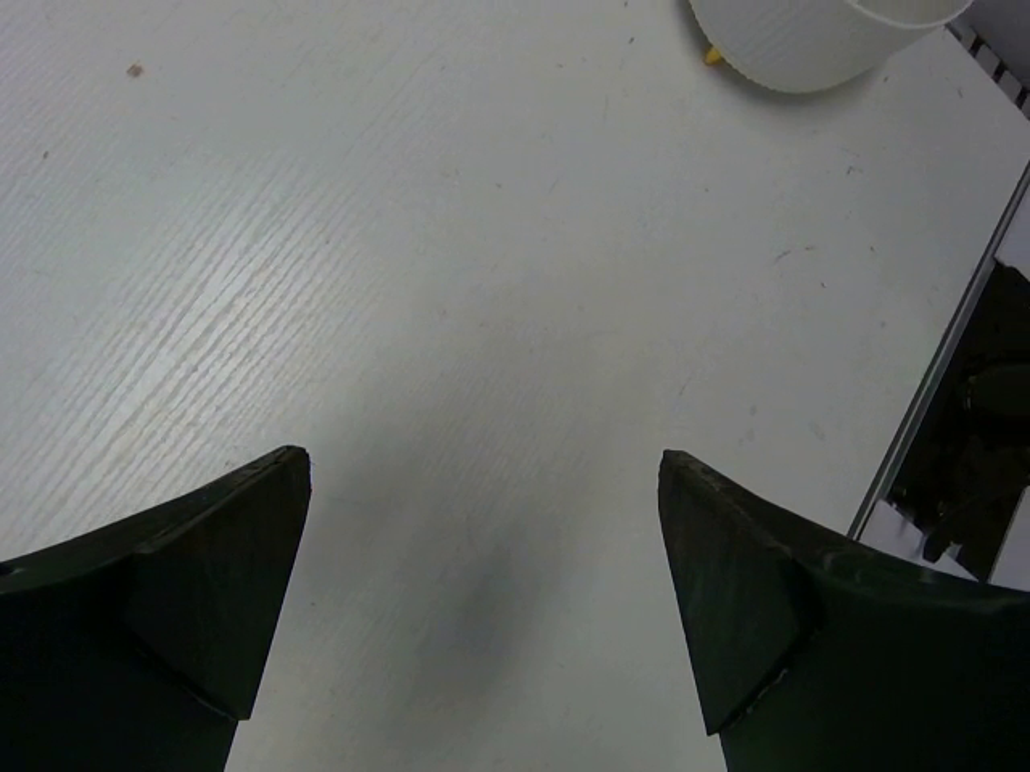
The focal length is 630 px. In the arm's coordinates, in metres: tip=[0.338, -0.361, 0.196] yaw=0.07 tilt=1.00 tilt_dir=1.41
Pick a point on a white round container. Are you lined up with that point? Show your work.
White round container: at (795, 47)
Where the gripper would land if lowered straight down: (377, 452)
Gap right in the image ≈ 0.213 m
Gap up in the image ≈ 0.220 m
Image right, in the arm's axes = (cos(yaw), sin(yaw)) = (cos(0.07), sin(0.07)) = (0.998, 0.070)
Image up, in the arm's axes = (-sin(yaw), cos(yaw)) = (-0.070, 0.998)
Move = gap right × image right + gap up × image up = 0.213 × (0.998, 0.070) + 0.220 × (-0.070, 0.998) = (0.197, 0.234) m
Target = tip + move = (0.338, -0.361) + (0.197, 0.234) = (0.535, -0.127) m
Length of the move = √(0.197² + 0.234²) = 0.306 m
Lined up (within 0.02 m)? 0.306 ≥ 0.02, so no
